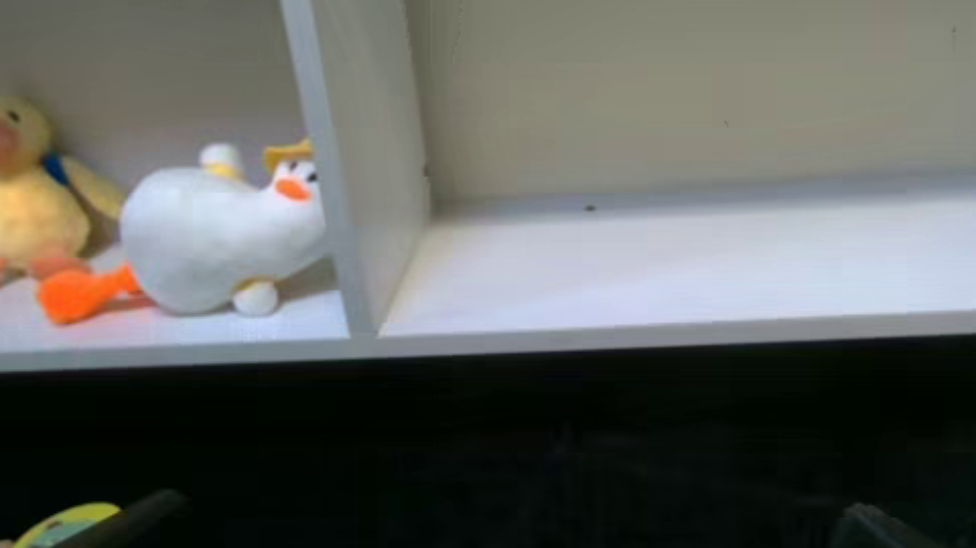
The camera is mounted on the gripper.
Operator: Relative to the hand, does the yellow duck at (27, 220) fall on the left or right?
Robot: Left
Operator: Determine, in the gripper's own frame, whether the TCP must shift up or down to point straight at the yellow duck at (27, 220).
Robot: Down
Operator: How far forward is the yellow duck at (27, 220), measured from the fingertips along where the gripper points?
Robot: 30.3 centimeters
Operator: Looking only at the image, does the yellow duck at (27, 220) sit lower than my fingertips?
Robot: No
